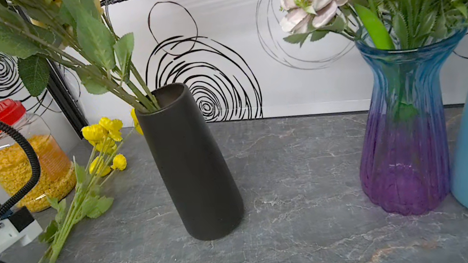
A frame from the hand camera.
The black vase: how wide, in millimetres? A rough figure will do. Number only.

84

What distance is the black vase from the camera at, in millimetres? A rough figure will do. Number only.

381

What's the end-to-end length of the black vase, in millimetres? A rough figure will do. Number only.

218

